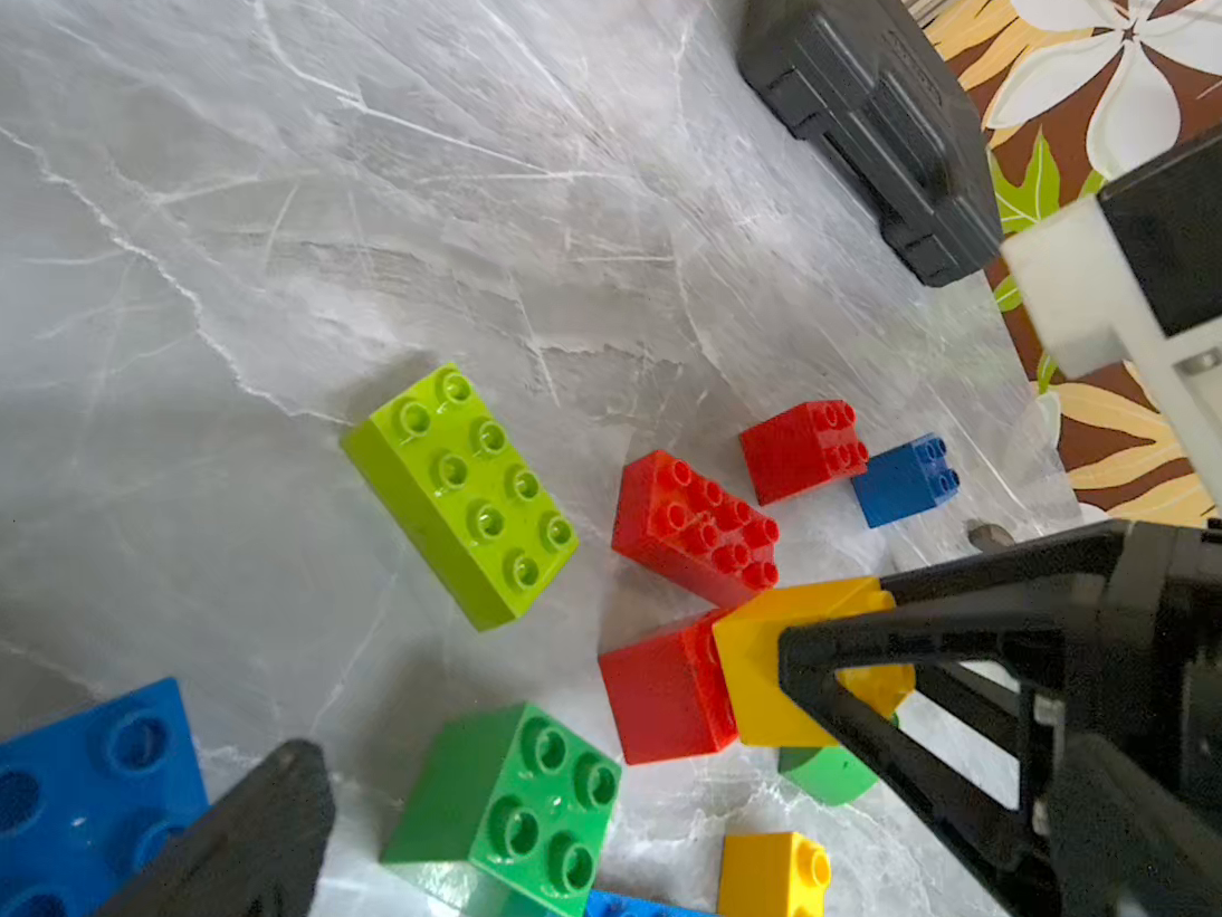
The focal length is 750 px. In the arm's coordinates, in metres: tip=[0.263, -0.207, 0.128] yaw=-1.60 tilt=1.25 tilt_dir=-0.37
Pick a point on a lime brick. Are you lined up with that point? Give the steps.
Lime brick: pixel (442, 467)
Where the gripper would land, going straight down: (300, 858)
Error right in the picture ≈ 0.002 m
Error up in the picture ≈ 0.080 m
Picture right, in the arm's axes = (cos(yaw), sin(yaw)) = (cos(-1.60), sin(-1.60)) = (-0.029, -1.000)
Picture up, in the arm's axes = (-sin(yaw), cos(yaw)) = (1.000, -0.029)
Move = error right × picture right + error up × picture up = 0.002 × (-0.029, -1.000) + 0.080 × (1.000, -0.029) = (0.080, -0.004) m
Goal = tip + move = (0.263, -0.207) + (0.080, -0.004) = (0.343, -0.211) m
Length of the move = √(0.080² + (-0.004)²) = 0.080 m
Lined up (within 0.02 m)? 0.080 ≥ 0.02, so no
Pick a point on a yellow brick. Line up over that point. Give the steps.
Yellow brick: pixel (777, 872)
Where the gripper would land, going straight down: (300, 858)
Error right in the picture ≈ 0.134 m
Error up in the picture ≈ 0.003 m
Picture right, in the arm's axes = (cos(yaw), sin(yaw)) = (cos(-1.60), sin(-1.60)) = (-0.029, -1.000)
Picture up, in the arm's axes = (-sin(yaw), cos(yaw)) = (1.000, -0.029)
Move = error right × picture right + error up × picture up = 0.134 × (-0.029, -1.000) + 0.003 × (1.000, -0.029) = (-0.001, -0.134) m
Goal = tip + move = (0.263, -0.207) + (-0.001, -0.134) = (0.262, -0.341) m
Length of the move = √((-0.001)² + (-0.134)²) = 0.134 m
Already lined up (within 0.02 m)? 0.134 ≥ 0.02, so no
